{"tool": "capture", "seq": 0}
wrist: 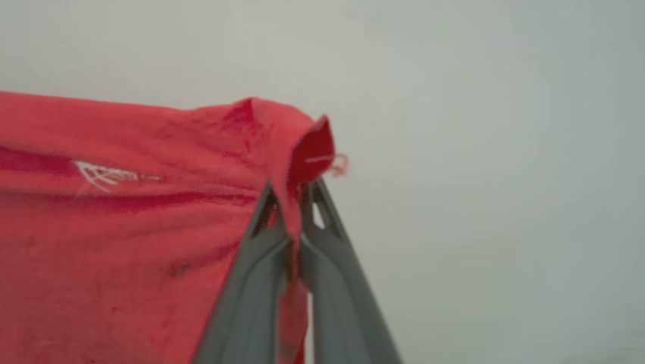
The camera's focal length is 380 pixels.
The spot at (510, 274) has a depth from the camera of 40 cm.
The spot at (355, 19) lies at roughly 32 cm from the camera.
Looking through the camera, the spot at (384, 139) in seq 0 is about 36 cm away.
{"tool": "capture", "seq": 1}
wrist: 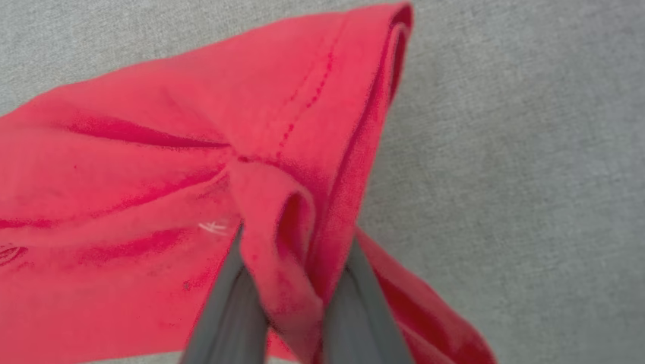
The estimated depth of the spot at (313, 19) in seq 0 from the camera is 32 cm.
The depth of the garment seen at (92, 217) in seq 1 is 17 cm.
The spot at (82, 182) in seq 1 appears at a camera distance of 16 cm.
